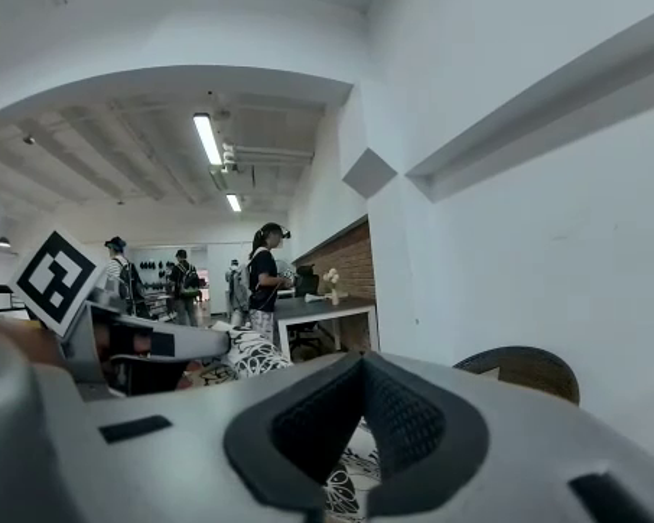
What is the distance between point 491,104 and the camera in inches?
18.54

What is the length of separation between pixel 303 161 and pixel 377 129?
8.085ft

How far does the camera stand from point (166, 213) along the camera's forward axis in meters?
5.416

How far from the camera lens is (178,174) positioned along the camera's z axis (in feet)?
14.184

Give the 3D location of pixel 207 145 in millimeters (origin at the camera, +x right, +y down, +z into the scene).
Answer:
(-1725, -1579, 2682)

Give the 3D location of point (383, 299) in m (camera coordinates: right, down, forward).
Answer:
(0.328, 0.230, 1.247)

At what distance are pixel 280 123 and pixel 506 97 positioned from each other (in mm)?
2996

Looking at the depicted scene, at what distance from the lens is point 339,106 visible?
4.217 ft

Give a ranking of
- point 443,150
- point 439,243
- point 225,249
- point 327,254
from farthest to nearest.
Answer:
1. point 225,249
2. point 327,254
3. point 439,243
4. point 443,150

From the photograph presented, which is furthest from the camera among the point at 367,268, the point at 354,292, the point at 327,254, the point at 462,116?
the point at 327,254

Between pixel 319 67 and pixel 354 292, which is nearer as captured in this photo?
pixel 319 67

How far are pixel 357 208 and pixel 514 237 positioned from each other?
1.221 meters

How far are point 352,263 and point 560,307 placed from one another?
181.9cm

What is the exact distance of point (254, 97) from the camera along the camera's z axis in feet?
7.084

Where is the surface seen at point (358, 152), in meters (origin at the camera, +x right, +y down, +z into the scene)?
(0.159, -0.586, 1.074)

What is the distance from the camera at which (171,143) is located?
322.8cm

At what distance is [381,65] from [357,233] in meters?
1.402

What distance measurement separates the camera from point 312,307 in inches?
74.57

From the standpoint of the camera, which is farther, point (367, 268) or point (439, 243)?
point (367, 268)

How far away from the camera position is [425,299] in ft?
3.152

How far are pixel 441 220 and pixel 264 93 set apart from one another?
4.269 ft

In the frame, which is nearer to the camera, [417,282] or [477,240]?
[477,240]

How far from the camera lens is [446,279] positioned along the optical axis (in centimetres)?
96.2
